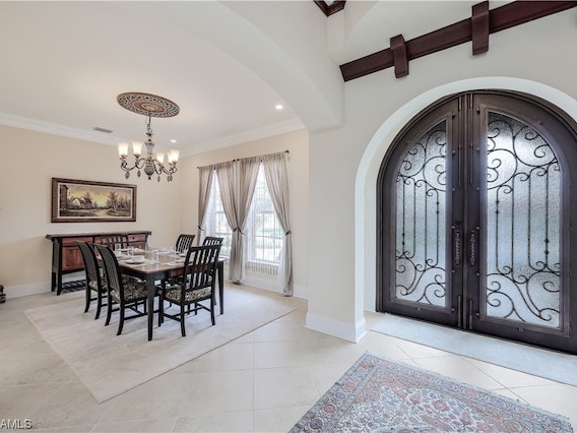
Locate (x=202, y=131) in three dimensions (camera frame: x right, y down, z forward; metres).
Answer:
(-1.61, -1.59, 5.21)

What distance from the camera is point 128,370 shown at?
2400 mm

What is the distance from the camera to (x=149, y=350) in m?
2.75

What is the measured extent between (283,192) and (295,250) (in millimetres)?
999

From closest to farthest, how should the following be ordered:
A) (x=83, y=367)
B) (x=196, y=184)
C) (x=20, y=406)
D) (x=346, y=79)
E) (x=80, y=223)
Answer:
1. (x=20, y=406)
2. (x=83, y=367)
3. (x=346, y=79)
4. (x=80, y=223)
5. (x=196, y=184)

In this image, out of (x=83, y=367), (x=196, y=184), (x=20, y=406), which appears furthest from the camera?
(x=196, y=184)

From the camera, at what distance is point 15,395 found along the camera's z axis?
2.08 meters

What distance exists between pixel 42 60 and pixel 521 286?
5.42 meters

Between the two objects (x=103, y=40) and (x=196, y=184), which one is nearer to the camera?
(x=103, y=40)

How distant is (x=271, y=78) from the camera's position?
2.55 m

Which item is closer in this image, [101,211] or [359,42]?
[359,42]

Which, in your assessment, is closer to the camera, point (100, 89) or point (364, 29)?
point (364, 29)

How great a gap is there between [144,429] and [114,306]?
2.74m

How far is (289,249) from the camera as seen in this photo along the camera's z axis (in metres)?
4.69

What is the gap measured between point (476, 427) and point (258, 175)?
14.3 ft

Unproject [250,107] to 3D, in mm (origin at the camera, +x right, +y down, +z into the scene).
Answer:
(-555, -1595, 4045)

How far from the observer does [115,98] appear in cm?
369

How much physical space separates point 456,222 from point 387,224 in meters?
0.79

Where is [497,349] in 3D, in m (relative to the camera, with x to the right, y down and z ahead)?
(2.05, 1.30, 2.71)

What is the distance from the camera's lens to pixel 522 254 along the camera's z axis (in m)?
2.82

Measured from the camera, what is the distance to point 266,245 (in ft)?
16.8

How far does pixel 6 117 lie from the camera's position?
4346mm

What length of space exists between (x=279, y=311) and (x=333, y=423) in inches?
81.3
